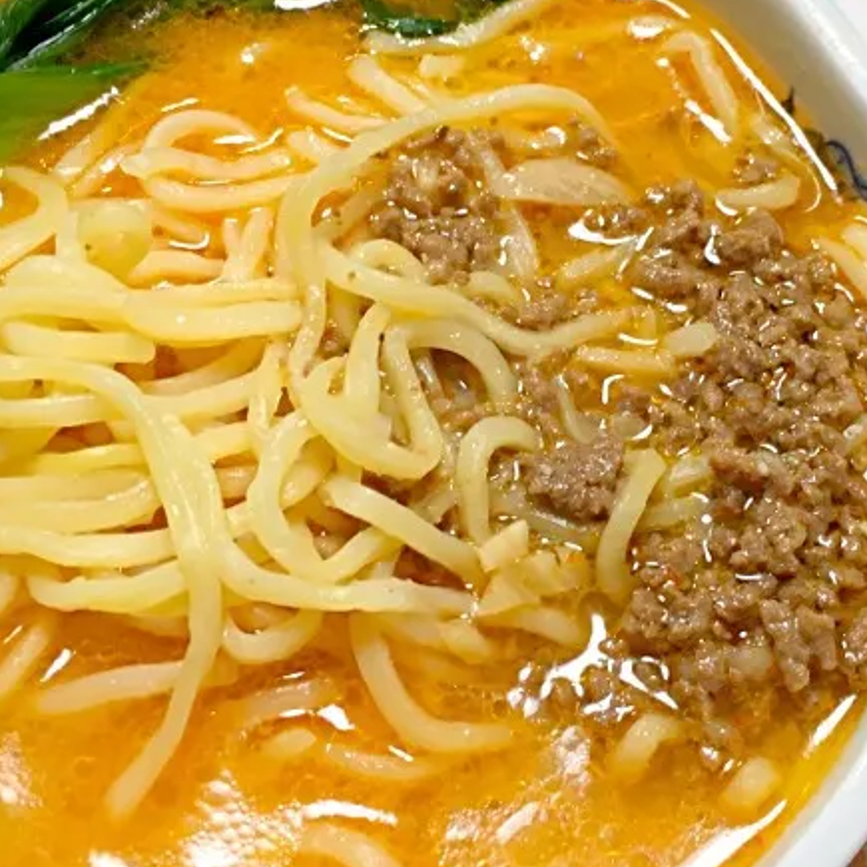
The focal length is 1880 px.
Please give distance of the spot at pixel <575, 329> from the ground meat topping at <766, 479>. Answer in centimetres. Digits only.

3.8

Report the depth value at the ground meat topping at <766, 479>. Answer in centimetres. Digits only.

27.3

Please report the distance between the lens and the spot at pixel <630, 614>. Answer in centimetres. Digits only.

26.7

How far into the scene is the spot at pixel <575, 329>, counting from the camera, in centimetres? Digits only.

28.5

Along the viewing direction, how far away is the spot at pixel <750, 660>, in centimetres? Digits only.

26.3

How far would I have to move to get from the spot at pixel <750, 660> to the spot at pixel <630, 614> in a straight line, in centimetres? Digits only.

1.8

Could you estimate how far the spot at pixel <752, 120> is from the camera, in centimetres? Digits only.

31.0

